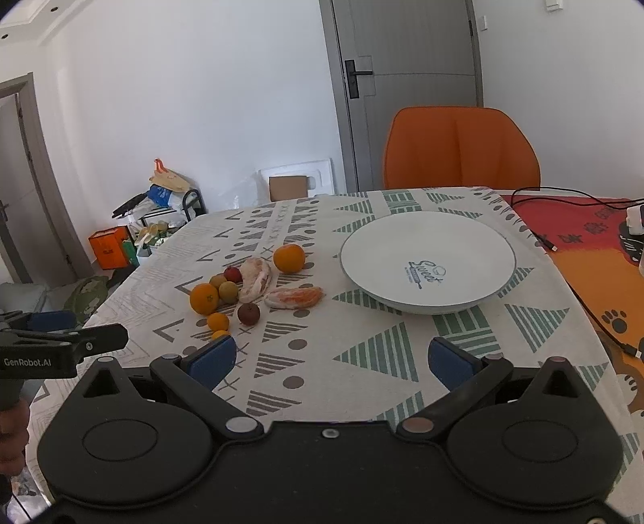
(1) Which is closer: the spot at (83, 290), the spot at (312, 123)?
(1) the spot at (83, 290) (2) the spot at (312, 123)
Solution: (2) the spot at (312, 123)
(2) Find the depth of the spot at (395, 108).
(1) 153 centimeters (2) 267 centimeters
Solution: (1) 153 centimeters
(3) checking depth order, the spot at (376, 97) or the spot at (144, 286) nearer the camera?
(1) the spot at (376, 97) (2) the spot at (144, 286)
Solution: (2) the spot at (144, 286)
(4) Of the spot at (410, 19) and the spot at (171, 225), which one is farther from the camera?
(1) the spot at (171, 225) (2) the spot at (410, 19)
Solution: (1) the spot at (171, 225)
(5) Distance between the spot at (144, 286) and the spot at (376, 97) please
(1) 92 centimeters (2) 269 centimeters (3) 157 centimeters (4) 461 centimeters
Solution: (3) 157 centimeters
